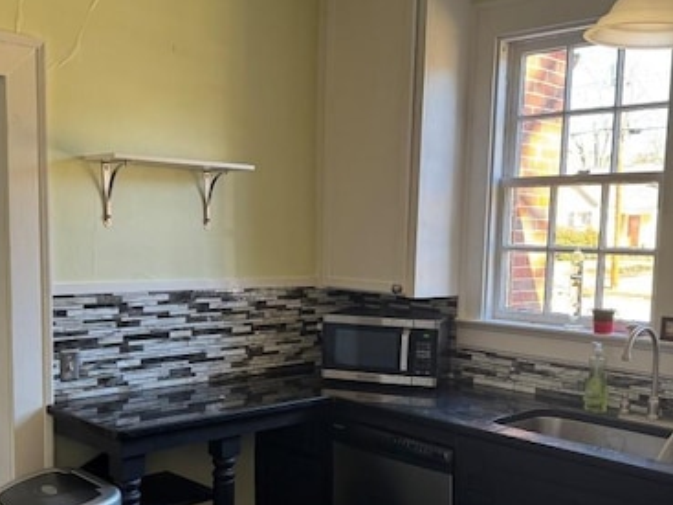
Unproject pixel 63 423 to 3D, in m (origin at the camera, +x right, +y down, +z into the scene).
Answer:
(-0.92, 0.57, 2.74)

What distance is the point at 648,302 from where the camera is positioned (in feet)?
9.68

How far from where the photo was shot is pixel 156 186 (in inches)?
124

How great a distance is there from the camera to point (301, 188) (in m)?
3.61

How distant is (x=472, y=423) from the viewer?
2.67 m

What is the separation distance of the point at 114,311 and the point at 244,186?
775 mm

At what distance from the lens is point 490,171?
132 inches

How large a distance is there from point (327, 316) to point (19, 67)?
4.70 ft

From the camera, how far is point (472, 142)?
339 centimetres

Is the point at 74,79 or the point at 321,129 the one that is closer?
the point at 74,79

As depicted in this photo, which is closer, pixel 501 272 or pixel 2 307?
pixel 2 307

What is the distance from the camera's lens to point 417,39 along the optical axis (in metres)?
3.23

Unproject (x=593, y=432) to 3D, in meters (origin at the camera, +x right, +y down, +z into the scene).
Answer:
(0.91, 0.64, 2.89)

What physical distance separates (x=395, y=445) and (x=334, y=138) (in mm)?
1366

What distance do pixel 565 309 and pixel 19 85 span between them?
2.13 metres

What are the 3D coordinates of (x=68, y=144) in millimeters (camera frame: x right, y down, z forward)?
(-924, -370, 2890)

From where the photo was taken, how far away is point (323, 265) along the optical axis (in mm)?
3630

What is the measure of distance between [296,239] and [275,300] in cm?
28

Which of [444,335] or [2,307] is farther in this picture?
[444,335]

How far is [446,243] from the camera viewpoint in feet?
11.0

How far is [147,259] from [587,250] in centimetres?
166
